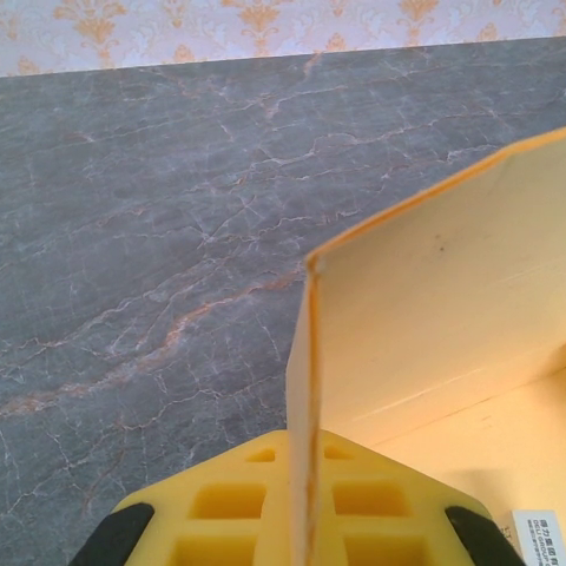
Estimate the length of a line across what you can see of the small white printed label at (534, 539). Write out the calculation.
Physical span ≈ 1.4 cm
Opposite edges: (519, 543), (560, 534)
Span in the image = √((560 - 519)² + (543 - 534)²) = 42 px
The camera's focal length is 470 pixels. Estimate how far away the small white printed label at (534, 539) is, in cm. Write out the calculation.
Distance from the camera = focal length × physical span / span in the image = 470 × 1.4 / 42 = 15.7 cm
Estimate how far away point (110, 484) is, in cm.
19.6
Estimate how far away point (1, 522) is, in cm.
18.8
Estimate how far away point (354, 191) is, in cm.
29.9
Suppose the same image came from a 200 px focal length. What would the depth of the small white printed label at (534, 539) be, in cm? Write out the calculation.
Distance from the camera = focal length × physical span / span in the image = 200 × 1.4 / 42 = 6.7 cm
